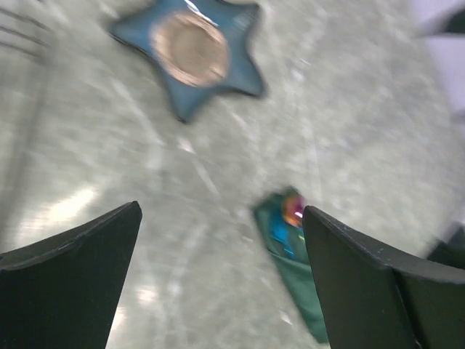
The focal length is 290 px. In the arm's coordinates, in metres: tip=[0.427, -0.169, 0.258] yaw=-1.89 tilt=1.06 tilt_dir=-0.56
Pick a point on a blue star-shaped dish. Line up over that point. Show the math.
Blue star-shaped dish: at (235, 21)
Going straight down, the gripper lands at: (156, 212)
Gap right in the picture ≈ 0.095 m
Gap up in the picture ≈ 0.275 m
Picture right, in the arm's axes = (cos(yaw), sin(yaw)) = (cos(-1.89), sin(-1.89)) = (-0.314, -0.949)
Picture up, in the arm's axes = (-sin(yaw), cos(yaw)) = (0.949, -0.314)
Move = gap right × picture right + gap up × picture up = 0.095 × (-0.314, -0.949) + 0.275 × (0.949, -0.314) = (0.231, -0.177) m
Target = tip + move = (0.427, -0.169) + (0.231, -0.177) = (0.658, -0.346) m
Length of the move = √(0.231² + (-0.177)²) = 0.291 m
Lined up before moving (within 0.02 m)? 0.291 ≥ 0.02, so no
